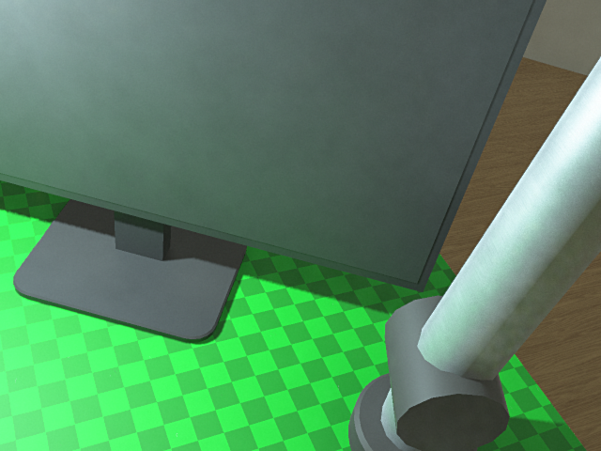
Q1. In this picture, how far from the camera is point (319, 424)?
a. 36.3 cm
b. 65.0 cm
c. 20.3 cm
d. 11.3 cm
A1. b.

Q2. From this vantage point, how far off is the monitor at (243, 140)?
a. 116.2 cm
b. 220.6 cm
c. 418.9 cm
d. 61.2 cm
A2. d.

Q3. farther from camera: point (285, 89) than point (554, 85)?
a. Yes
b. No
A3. b.

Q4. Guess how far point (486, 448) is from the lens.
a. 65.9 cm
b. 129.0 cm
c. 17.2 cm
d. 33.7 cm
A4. a.

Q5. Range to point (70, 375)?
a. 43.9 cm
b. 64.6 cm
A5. b.

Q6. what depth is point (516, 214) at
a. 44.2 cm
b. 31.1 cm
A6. a.

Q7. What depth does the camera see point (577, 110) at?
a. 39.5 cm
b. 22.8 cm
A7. a.

